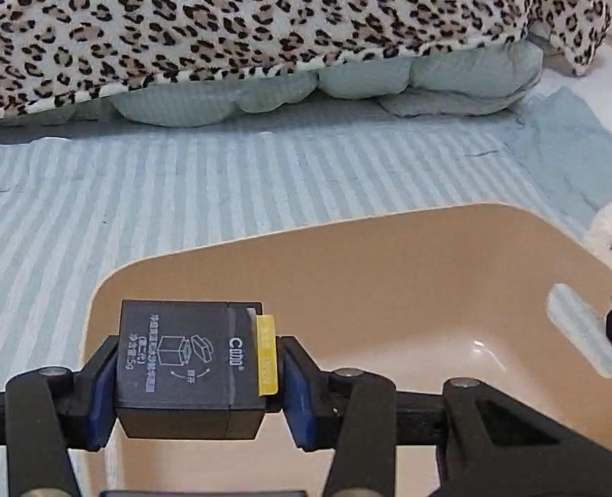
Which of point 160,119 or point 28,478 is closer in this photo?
point 28,478

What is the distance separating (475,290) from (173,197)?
33.2 cm

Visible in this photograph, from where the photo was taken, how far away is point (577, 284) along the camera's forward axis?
315 mm

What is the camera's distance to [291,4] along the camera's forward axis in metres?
0.614

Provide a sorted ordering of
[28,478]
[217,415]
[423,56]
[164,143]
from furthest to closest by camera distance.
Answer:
[423,56], [164,143], [217,415], [28,478]

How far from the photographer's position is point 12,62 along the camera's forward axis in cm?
57.4

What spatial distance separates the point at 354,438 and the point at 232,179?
536mm

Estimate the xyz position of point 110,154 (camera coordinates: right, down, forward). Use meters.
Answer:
(-0.239, -0.116, 0.615)

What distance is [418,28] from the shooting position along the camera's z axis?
0.662 m

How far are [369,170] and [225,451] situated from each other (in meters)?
0.403

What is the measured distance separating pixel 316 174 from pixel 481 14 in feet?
1.097

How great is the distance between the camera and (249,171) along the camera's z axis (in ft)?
2.021

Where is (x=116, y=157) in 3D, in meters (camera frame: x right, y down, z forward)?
(-0.228, -0.111, 0.610)

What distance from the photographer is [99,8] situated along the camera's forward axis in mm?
568

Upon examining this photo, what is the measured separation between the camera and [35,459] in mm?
65

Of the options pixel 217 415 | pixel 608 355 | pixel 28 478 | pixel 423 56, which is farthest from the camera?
pixel 423 56

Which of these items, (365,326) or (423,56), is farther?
(423,56)

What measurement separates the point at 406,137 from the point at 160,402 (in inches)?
24.68

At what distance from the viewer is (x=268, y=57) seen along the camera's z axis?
645 mm

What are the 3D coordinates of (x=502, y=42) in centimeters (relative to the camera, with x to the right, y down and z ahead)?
(28.8, -27.9, 67.4)

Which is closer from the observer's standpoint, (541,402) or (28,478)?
(28,478)

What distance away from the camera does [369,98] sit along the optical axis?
0.851 meters

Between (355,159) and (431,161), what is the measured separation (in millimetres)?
97
